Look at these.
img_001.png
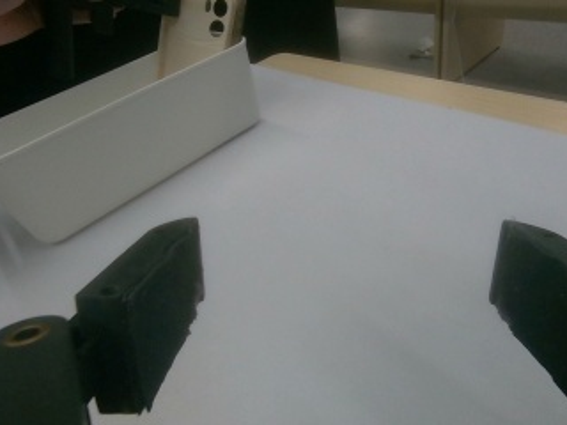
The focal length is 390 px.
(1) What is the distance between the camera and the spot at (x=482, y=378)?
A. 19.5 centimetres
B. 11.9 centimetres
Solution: A
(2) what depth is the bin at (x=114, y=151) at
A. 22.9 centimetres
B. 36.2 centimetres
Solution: B
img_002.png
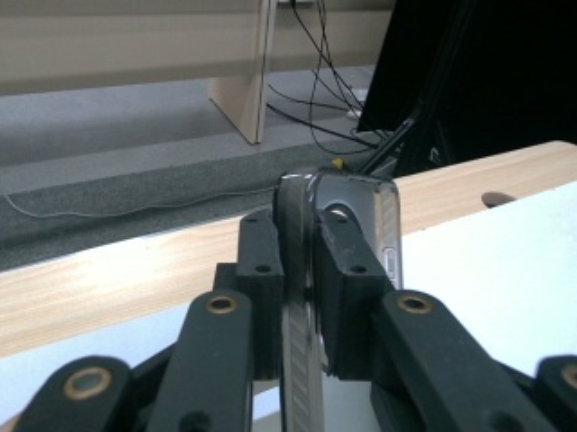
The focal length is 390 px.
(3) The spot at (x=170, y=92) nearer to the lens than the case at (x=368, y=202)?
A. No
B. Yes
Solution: A
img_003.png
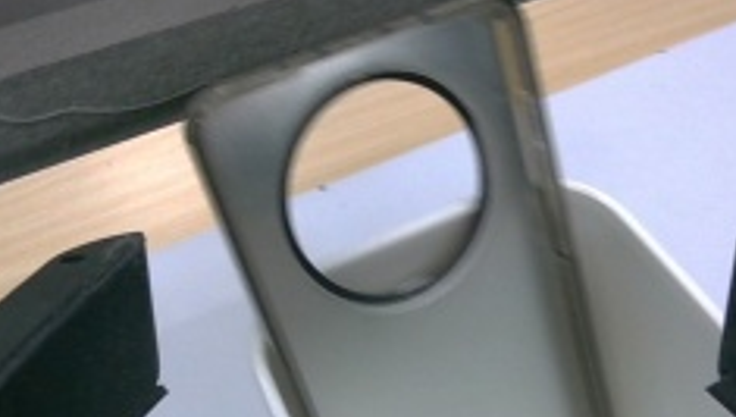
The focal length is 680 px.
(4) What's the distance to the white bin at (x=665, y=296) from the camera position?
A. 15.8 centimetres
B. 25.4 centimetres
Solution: A
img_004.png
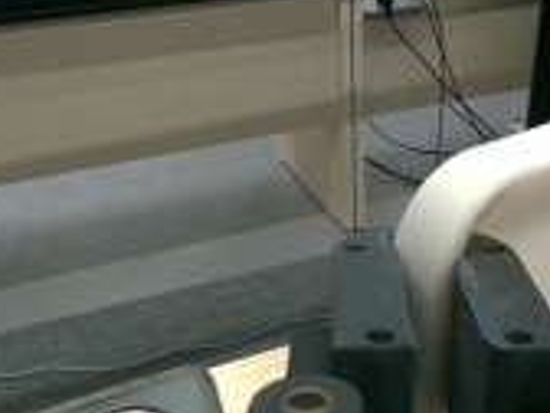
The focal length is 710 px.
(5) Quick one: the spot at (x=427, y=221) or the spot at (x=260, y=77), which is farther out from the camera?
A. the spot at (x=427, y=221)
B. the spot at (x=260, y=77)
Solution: B
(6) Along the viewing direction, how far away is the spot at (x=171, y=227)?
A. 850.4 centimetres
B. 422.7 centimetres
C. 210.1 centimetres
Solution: C
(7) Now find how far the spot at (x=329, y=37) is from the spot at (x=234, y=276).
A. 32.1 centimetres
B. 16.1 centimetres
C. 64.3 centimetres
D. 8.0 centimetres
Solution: C
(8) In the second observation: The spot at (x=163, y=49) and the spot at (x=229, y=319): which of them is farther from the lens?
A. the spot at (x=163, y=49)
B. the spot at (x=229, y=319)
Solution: A
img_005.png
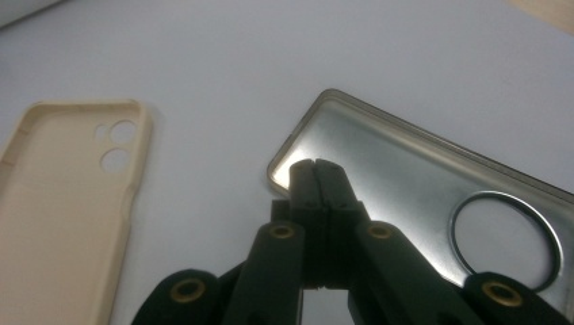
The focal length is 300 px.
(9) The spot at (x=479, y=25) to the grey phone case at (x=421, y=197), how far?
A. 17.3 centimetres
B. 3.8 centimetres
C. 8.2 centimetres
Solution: A
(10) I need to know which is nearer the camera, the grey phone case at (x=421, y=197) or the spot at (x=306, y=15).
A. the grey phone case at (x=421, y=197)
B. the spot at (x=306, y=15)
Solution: A
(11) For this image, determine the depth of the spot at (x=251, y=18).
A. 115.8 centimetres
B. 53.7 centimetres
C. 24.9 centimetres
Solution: C
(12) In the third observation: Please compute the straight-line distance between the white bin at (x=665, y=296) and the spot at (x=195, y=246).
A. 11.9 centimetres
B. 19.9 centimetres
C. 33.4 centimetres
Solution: B
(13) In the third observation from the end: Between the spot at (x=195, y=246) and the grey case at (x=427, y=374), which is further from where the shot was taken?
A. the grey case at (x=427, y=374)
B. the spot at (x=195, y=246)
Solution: B
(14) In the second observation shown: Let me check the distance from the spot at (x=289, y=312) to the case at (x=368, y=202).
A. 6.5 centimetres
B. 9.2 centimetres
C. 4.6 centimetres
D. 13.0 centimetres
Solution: C
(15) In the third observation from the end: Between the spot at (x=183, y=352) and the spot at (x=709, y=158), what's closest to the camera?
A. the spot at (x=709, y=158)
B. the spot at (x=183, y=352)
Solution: B
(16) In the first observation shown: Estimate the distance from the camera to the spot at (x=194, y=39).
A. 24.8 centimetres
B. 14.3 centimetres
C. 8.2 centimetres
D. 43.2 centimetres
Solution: D
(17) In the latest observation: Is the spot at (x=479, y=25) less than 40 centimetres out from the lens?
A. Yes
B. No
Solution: A
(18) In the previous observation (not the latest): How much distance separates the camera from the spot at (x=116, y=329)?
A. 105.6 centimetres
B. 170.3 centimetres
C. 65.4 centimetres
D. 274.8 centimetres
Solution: B
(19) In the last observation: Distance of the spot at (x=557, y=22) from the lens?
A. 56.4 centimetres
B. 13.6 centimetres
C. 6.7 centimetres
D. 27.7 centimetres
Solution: D
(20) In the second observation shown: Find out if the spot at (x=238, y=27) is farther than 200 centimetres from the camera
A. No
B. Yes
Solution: A
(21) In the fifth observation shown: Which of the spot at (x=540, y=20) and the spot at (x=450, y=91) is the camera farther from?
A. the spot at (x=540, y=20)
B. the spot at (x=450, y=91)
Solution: A
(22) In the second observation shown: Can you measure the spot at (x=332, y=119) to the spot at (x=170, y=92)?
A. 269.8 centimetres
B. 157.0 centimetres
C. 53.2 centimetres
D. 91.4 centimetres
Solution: D
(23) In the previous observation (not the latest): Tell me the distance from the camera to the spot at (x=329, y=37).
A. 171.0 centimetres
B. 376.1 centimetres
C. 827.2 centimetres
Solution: A
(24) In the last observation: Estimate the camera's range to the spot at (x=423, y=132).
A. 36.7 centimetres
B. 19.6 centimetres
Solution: B
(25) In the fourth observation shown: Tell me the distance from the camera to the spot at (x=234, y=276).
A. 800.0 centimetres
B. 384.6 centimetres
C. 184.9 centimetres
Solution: C
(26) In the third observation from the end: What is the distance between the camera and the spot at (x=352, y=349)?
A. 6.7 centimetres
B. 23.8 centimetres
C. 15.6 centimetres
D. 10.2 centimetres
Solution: C
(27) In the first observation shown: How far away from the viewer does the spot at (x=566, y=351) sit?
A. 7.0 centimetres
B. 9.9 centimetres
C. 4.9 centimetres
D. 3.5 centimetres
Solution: A
